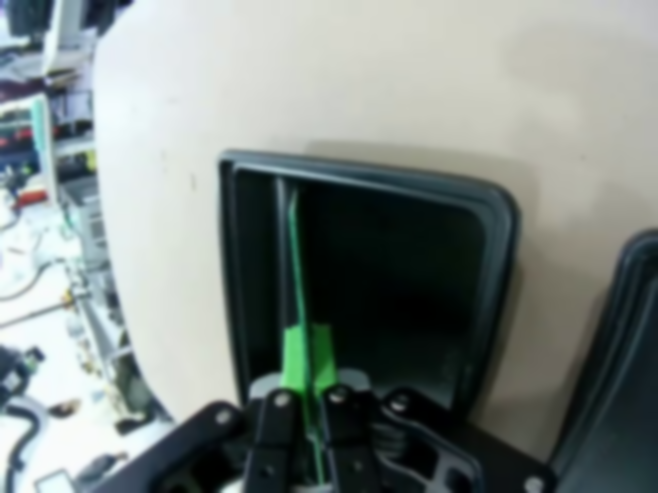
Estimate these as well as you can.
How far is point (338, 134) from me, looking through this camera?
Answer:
15.0 cm
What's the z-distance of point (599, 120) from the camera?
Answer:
8.1 cm
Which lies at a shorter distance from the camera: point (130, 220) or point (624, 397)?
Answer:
point (624, 397)
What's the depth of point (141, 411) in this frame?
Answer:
225.1 cm
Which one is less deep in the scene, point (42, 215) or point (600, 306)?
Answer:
point (600, 306)
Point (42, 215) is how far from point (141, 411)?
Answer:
161.5 cm
